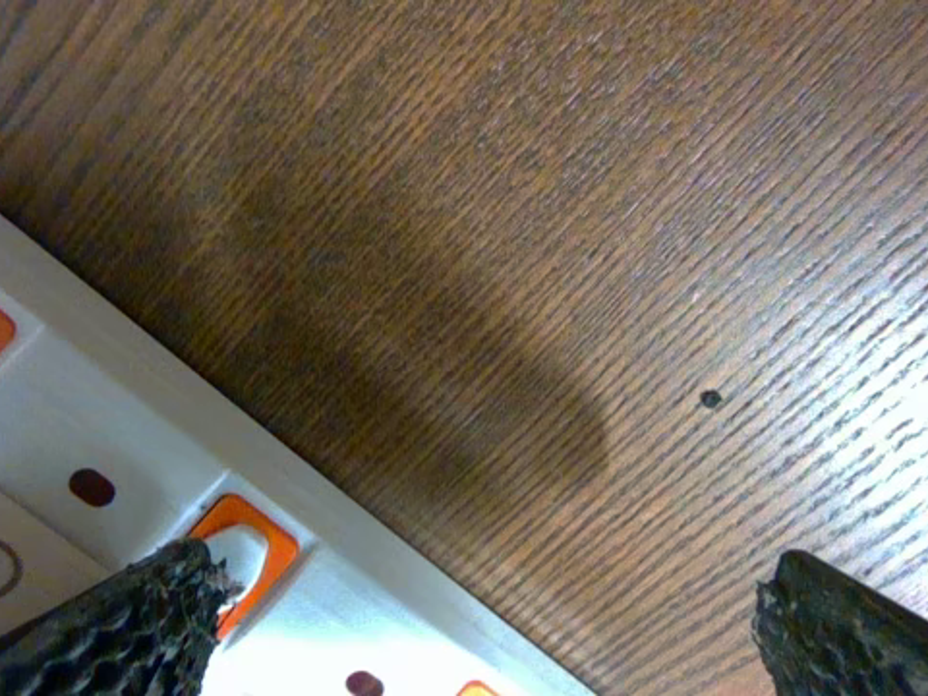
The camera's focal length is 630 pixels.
1. Tell me how much farther the gripper must advance to line up with the orange switch at <246, 548>. Use metres.
0.007 m
2. Can you confirm the orange switch at <246, 548> lies to the right of the end effector? Write 1 for yes and 0 for no.
0
